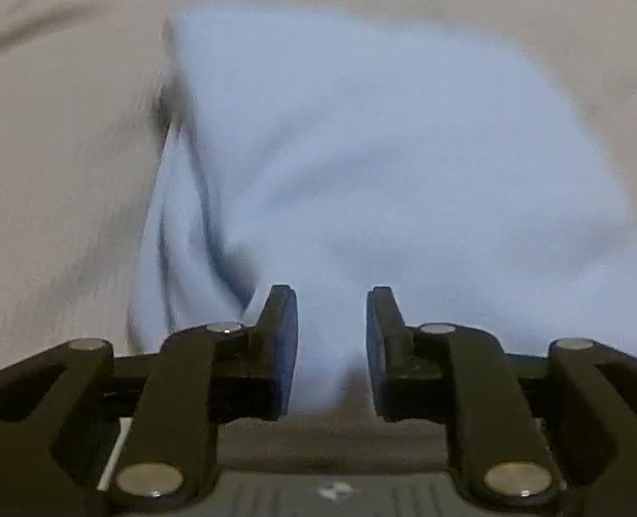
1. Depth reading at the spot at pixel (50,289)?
222 millimetres
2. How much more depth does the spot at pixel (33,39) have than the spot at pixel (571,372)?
229 millimetres
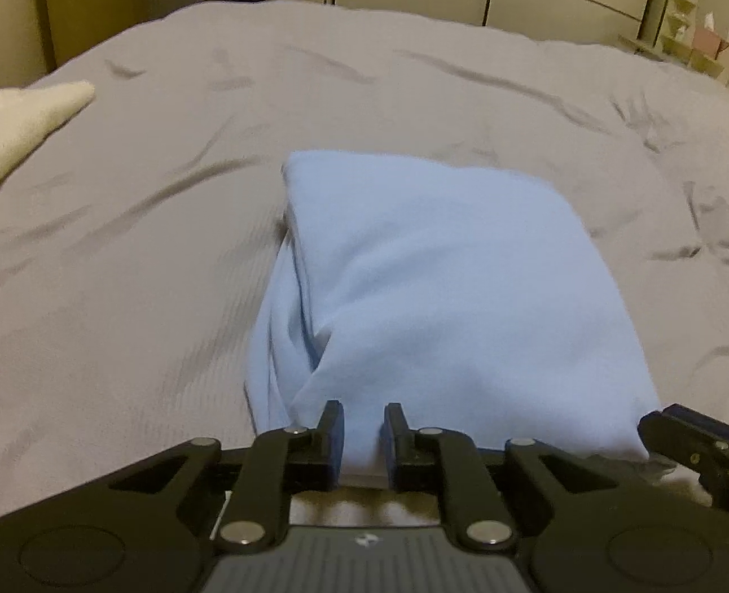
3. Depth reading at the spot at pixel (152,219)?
316 millimetres
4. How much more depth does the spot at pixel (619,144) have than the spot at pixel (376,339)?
350 millimetres
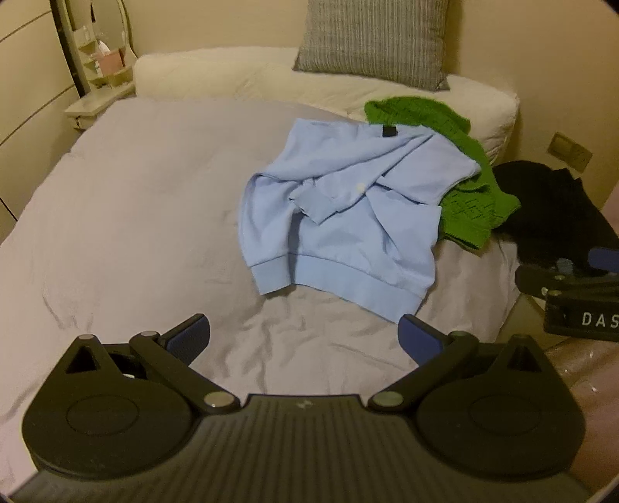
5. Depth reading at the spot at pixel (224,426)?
52 millimetres
